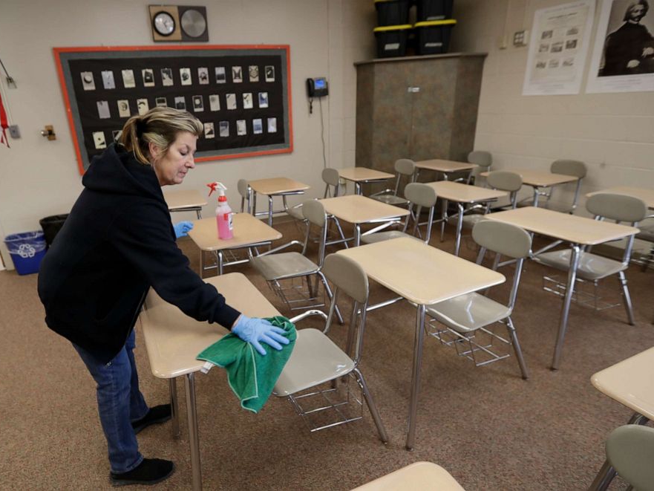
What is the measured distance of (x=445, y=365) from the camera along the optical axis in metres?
2.31

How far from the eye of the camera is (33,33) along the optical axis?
3.61m

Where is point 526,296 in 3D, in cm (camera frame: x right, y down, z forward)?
(154, 40, 310)

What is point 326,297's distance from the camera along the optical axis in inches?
125

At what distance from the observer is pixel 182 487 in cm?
159

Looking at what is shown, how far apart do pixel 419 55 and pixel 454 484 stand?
4.77 meters

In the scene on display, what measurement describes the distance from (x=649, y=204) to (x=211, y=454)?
10.1 feet

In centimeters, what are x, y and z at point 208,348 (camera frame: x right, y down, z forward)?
(-36, 31, 123)

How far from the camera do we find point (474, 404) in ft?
6.56

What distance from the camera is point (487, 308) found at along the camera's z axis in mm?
2048

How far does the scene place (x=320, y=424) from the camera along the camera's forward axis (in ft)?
6.28

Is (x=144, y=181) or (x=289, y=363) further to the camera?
(x=289, y=363)

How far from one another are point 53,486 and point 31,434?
40 centimetres

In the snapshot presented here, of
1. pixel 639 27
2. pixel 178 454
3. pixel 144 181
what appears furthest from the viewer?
pixel 639 27

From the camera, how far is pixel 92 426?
1928 mm

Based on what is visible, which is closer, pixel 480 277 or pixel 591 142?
pixel 480 277

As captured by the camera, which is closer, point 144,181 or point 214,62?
point 144,181

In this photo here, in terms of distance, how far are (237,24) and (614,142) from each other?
3.94 metres

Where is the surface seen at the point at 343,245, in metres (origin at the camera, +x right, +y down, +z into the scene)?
(0.17, 0.00, 4.20)

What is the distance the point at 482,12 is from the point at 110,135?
4.32 metres

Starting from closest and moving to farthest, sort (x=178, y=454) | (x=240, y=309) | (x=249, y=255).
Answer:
(x=240, y=309)
(x=178, y=454)
(x=249, y=255)

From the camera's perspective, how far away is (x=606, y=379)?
1.08m

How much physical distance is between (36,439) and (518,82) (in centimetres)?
504
